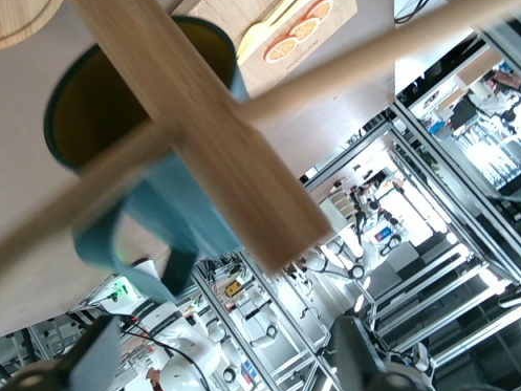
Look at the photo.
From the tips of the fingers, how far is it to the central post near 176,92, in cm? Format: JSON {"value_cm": 10.3}
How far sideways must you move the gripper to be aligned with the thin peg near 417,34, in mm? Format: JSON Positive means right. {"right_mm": 51}
